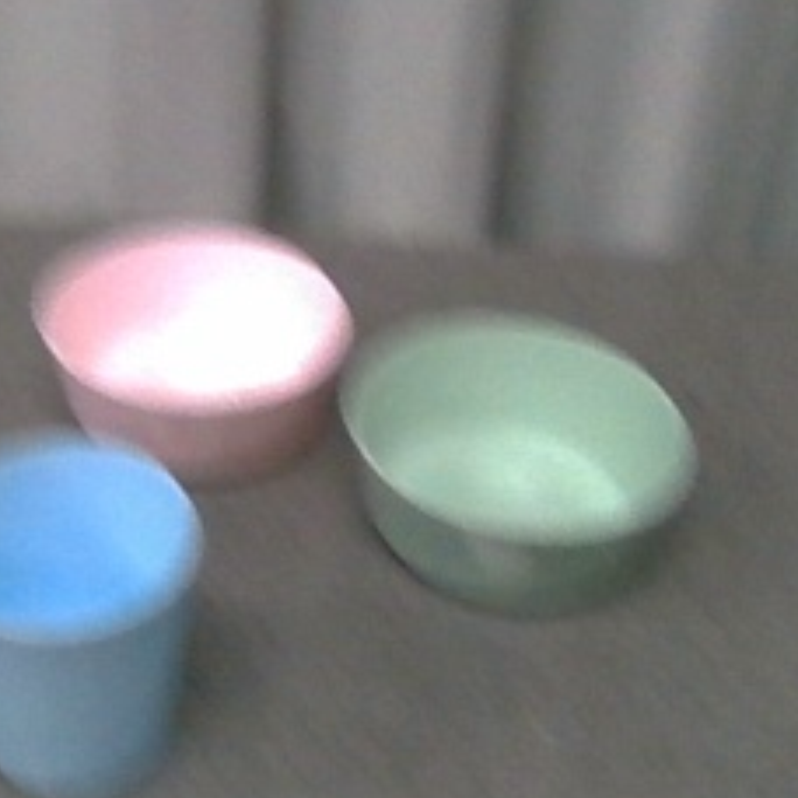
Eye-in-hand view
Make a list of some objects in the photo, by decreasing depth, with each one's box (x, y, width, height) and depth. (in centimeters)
pink bowl: [32, 224, 322, 259]; 59.6 cm
green bowl: [343, 312, 353, 304]; 53.4 cm

